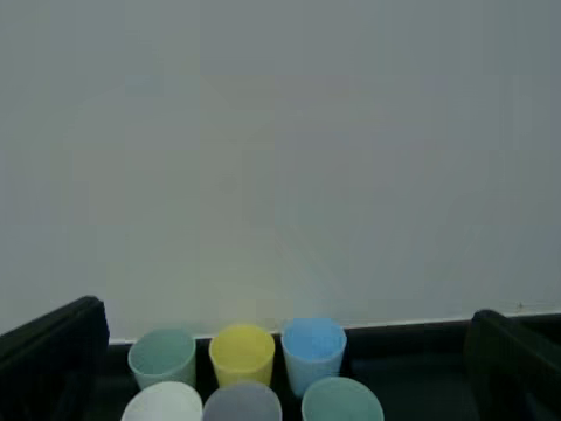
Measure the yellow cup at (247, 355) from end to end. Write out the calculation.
True span: about 7.0 cm
Endpoints: (210, 355), (272, 355)
Apparent span = 272 - 210 = 62 px
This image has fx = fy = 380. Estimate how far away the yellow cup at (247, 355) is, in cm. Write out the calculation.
Distance from the camera = focal length * true span / apparent span = 380 * 7.0 / 62 = 42.9 cm
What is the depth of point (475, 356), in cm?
8.6
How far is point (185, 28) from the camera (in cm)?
35.5
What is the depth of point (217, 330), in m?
0.493
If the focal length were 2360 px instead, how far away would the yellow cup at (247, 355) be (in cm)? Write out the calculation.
Distance from the camera = focal length * true span / apparent span = 2360 * 7.0 / 62 = 266.5 cm
